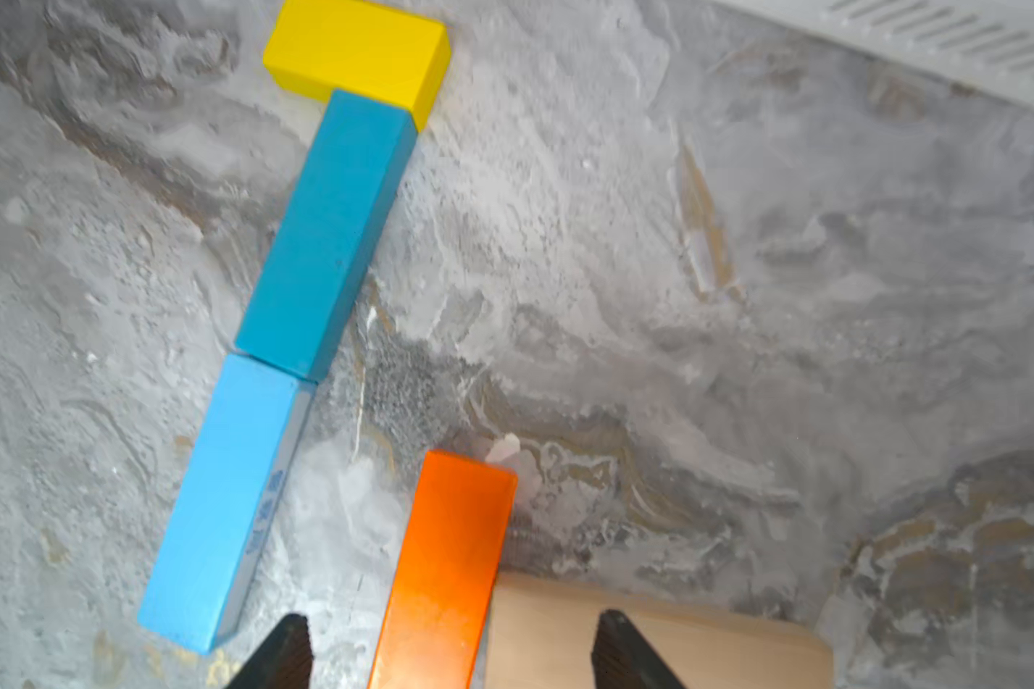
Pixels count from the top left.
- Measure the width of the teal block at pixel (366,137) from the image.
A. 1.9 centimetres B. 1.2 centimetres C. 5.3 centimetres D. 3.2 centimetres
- D
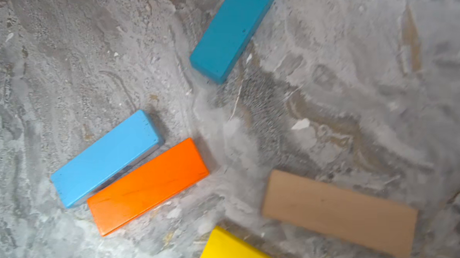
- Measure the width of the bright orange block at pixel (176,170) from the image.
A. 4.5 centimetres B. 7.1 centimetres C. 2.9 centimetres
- C
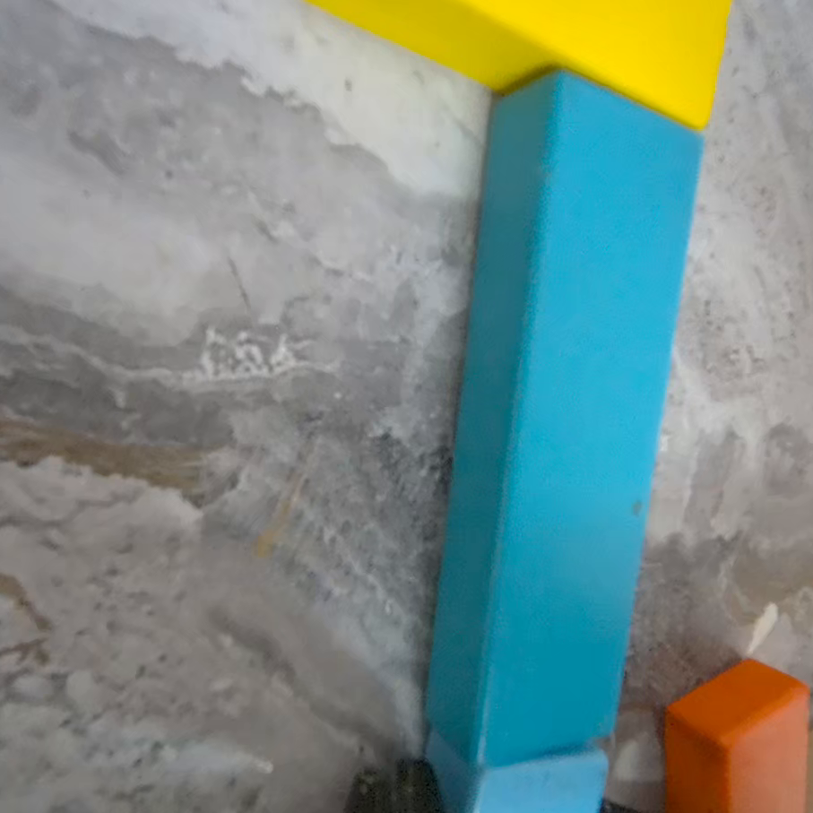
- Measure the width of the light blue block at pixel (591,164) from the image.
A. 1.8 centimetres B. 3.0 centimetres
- B
